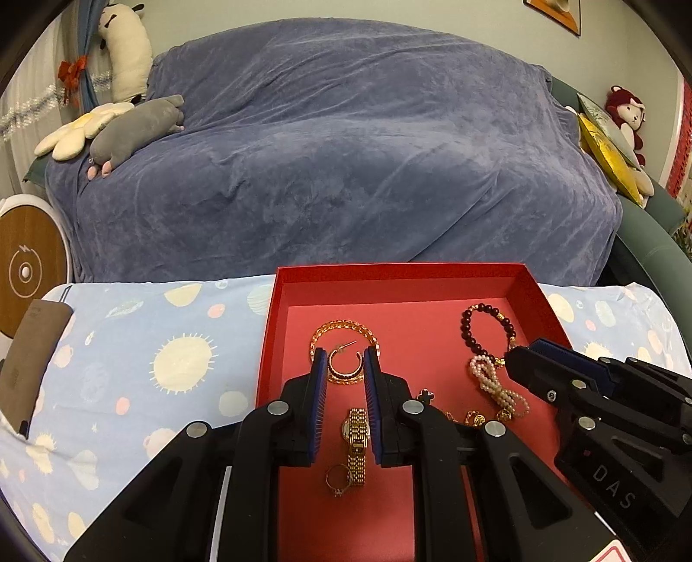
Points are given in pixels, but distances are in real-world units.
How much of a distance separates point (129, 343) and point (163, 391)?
0.077 meters

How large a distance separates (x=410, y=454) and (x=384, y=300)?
0.188 metres

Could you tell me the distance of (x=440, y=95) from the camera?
0.769 m

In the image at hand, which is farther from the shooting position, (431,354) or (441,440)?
(431,354)

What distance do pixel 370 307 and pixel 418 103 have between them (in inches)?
35.22

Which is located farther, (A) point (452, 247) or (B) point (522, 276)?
(A) point (452, 247)

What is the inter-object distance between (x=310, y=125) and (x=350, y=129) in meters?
0.134

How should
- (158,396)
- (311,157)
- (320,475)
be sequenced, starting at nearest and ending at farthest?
(320,475), (158,396), (311,157)

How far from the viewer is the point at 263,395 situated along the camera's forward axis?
151mm

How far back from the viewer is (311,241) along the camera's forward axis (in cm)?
67.4

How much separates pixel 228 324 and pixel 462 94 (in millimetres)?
1127

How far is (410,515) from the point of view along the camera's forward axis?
12.9cm

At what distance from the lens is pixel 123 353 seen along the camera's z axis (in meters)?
0.194

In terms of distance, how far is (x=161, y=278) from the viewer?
28.53 inches

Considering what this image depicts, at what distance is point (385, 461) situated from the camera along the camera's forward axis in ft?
0.214

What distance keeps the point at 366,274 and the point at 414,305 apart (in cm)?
6.0

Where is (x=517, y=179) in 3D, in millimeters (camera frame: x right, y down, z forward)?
(480, -315, 599)

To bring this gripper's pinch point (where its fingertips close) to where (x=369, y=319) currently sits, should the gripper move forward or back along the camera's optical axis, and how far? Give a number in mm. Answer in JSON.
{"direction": "forward", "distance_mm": 110}

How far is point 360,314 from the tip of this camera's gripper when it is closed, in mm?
114

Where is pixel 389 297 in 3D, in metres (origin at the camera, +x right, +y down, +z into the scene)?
(0.039, 0.006, 0.247)

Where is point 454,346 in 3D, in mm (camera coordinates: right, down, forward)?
(95, 50, 221)

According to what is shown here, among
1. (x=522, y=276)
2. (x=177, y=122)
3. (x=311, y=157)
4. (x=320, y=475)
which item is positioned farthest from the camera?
(x=177, y=122)

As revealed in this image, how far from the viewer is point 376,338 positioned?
0.746 feet

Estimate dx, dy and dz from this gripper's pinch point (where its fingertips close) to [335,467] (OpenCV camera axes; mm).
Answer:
(-8, 85, 23)

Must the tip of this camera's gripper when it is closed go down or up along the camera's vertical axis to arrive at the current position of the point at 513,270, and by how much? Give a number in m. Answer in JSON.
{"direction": "up", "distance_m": 0.055}

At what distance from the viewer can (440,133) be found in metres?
0.697

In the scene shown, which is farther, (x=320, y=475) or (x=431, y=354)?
(x=431, y=354)
